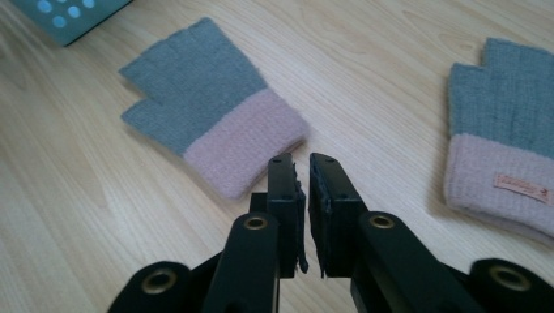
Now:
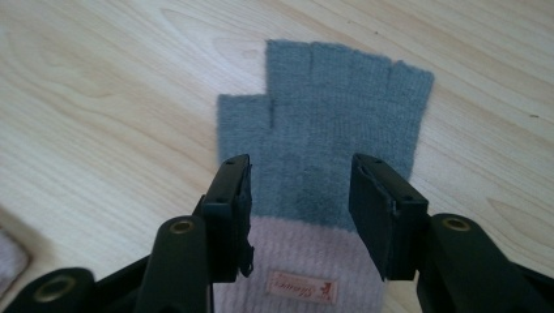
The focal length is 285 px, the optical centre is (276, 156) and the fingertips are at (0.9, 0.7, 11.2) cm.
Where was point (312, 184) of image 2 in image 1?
[527, 128]
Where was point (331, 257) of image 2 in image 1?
[546, 174]
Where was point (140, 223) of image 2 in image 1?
[380, 133]
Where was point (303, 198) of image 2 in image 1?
[519, 136]
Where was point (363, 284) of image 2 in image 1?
out of view
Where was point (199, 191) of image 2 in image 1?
[425, 123]
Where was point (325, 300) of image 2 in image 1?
[544, 200]
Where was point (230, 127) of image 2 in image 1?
[461, 83]
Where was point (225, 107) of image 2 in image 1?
[459, 71]
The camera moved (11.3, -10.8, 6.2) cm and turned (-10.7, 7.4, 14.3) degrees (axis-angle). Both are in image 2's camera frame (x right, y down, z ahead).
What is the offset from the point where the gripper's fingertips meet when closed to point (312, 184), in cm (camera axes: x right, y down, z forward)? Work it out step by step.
In image 1: (527, 128)
Lens distortion: small
Without the rotation = (527, 128) rotated by (10.7, -7.4, -14.3) degrees = (459, 23)
Parallax in y = 23 − 184 = -161 px
Pixels from centre = 23 − 156 = -133 px
Depth = (focal length × move down − pixels from centre × move ahead) ÷ parallax = (285 × (-10.8) − (-133) × 6.2) ÷ (-161) = (-3078 − (-824.6)) ÷ (-161) = -2253.4 ÷ (-161) = 14.0 cm
Right of the camera = (x − centre x) × depth ÷ focal length = (312 − 276) × 14.0 ÷ 285 = 1.8 cm
Down from the camera = (y − centre y) × depth ÷ focal length = (184 − 156) × 14.0 ÷ 285 = 1.4 cm
Offset = (right, down, depth) − fingertips = (1.8, 1.4, 14.0) − (0.9, 0.7, 11.2) = (0.9, 0.7, 2.8) cm
Between the fingers? no
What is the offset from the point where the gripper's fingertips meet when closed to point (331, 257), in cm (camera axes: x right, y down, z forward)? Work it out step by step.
In image 1: (546, 174)
Lens distortion: small
Without the rotation = (546, 174) rotated by (10.7, -7.4, -14.3) degrees = (480, 64)
Parallax in y = 64 − 257 = -193 px
Pixels from centre = 64 − 156 = -92 px
Depth = (focal length × move down − pixels from centre × move ahead) ÷ parallax = (285 × (-10.8) − (-92) × 6.2) ÷ (-193) = (-3078 − (-570.4)) ÷ (-193) = -2507.6 ÷ (-193) = 13.0 cm
Right of the camera = (x − centre x) × depth ÷ focal length = (331 − 276) × 13.0 ÷ 285 = 2.5 cm
Down from the camera = (y − centre y) × depth ÷ focal length = (257 − 156) × 13.0 ÷ 285 = 4.6 cm
Offset = (right, down, depth) − fingertips = (2.5, 4.6, 13.0) − (0.9, 0.7, 11.2) = (1.6, 3.9, 1.8) cm
Between the fingers? no
